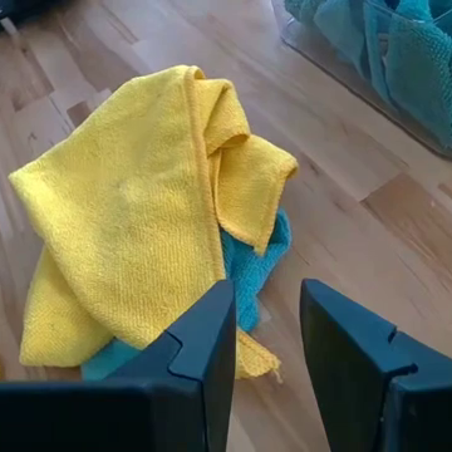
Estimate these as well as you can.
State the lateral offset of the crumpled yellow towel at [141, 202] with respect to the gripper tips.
Estimate: 6.4 centimetres to the left.

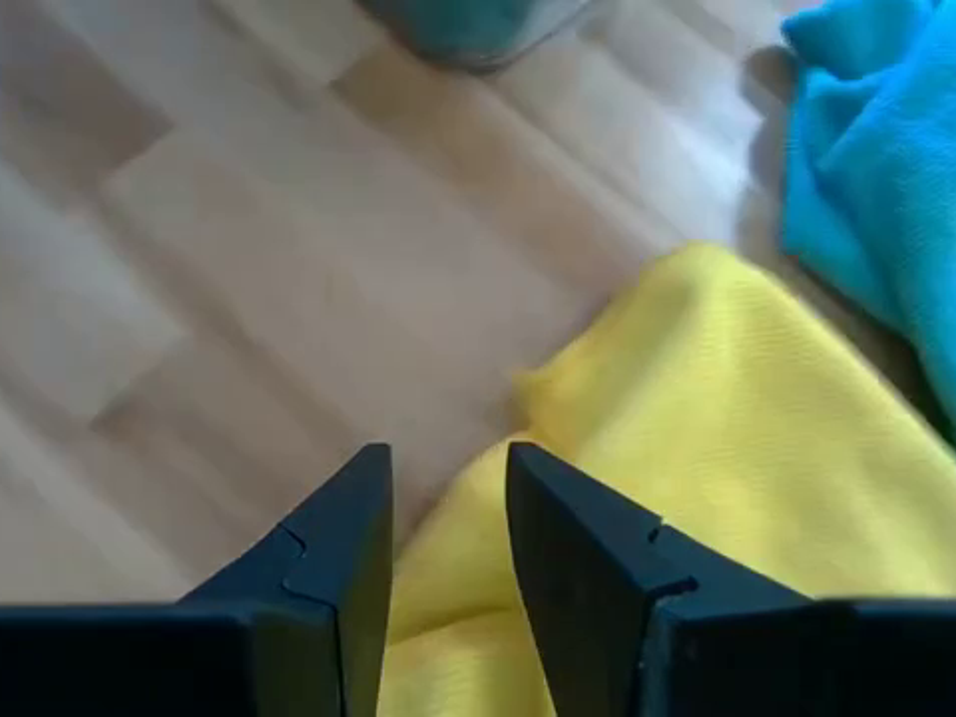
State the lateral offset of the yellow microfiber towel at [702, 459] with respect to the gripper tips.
Estimate: 6.7 centimetres to the right.

